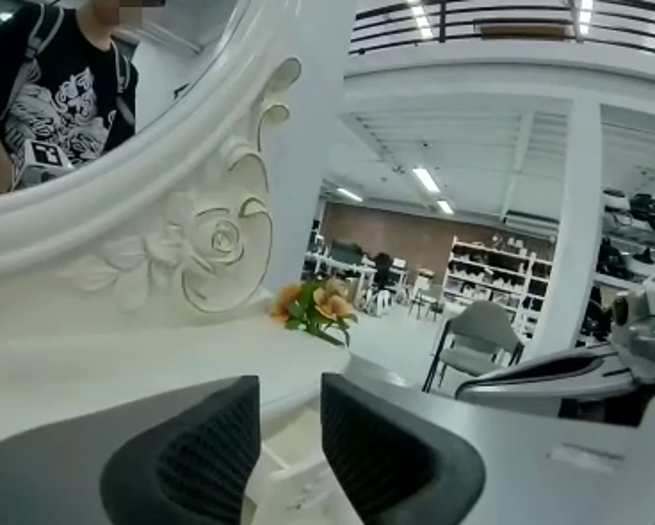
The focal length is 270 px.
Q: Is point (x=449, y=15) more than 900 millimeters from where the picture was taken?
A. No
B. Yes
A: B. Yes
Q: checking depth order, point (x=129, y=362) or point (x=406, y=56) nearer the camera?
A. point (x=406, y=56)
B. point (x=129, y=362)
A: B. point (x=129, y=362)
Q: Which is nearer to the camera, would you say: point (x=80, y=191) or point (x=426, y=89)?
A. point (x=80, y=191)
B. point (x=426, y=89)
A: A. point (x=80, y=191)
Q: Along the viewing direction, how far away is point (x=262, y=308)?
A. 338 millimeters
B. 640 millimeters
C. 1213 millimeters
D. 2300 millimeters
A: A. 338 millimeters
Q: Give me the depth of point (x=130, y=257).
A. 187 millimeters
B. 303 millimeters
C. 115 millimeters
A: A. 187 millimeters
